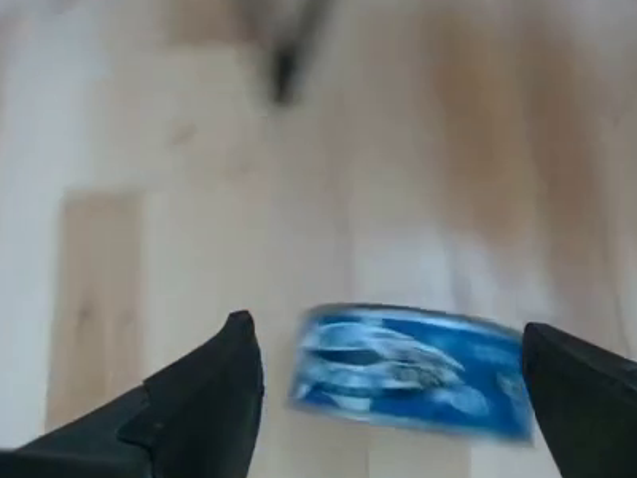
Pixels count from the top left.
The spot at pixel (403, 219) sits 24.5 cm from the camera.
The spot at pixel (465, 2) sits 28.3 cm from the camera.
The spot at pixel (217, 37) sits 27.6 cm from the camera.
The spot at pixel (317, 451) sits 21.4 cm from the camera.
The spot at pixel (27, 230) sits 24.4 cm from the camera.
